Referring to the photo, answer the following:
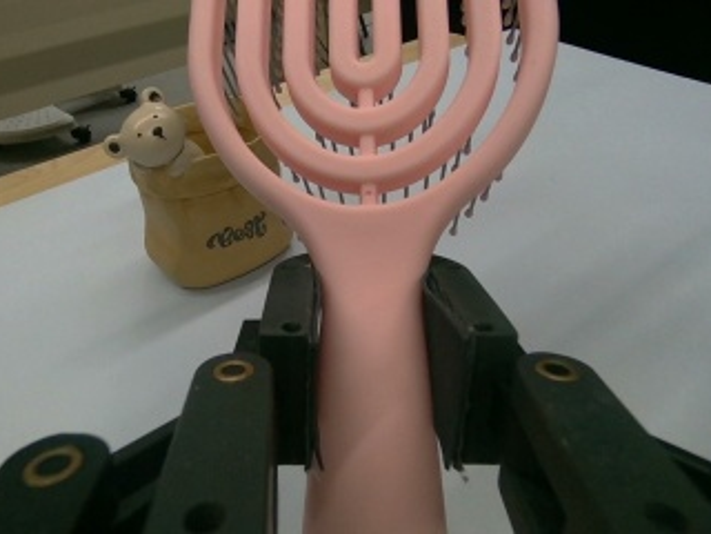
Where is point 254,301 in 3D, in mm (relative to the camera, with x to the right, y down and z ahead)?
(-55, 19, 256)

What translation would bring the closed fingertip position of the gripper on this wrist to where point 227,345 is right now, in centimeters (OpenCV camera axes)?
(-6.4, 3.2, 12.1)

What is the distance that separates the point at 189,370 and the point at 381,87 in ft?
0.591

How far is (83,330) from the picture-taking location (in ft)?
0.801

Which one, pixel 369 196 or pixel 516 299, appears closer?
pixel 369 196

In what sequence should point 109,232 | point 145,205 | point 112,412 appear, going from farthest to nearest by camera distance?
point 109,232, point 145,205, point 112,412

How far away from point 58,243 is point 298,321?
0.968 ft

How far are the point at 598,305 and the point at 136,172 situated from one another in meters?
0.234

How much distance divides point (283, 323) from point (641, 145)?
14.52 inches

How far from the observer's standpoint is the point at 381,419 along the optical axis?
77 millimetres

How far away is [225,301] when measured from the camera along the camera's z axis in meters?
0.257

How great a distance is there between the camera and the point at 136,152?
0.651ft

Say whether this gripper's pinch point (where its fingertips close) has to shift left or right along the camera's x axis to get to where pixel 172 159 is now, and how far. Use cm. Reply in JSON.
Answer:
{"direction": "left", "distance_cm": 8.2}

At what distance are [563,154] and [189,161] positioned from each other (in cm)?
26.2

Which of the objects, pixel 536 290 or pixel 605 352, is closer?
pixel 605 352

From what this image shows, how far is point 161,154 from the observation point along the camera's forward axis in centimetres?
20.2

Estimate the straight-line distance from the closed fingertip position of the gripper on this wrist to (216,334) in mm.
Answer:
147

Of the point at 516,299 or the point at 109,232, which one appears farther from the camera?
the point at 109,232

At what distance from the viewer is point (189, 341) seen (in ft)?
0.778

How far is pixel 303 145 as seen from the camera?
8.5cm

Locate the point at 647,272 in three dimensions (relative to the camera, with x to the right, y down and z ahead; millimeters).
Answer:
(152, 3, 263)

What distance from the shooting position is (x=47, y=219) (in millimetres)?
319

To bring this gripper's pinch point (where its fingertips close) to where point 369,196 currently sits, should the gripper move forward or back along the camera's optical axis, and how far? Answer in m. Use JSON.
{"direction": "back", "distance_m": 0.029}

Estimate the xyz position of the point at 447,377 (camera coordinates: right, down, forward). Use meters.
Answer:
(0.014, 0.017, 0.075)

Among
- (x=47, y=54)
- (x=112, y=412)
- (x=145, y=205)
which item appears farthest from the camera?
(x=47, y=54)

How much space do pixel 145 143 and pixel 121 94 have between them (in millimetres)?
2071

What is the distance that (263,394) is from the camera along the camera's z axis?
59 mm
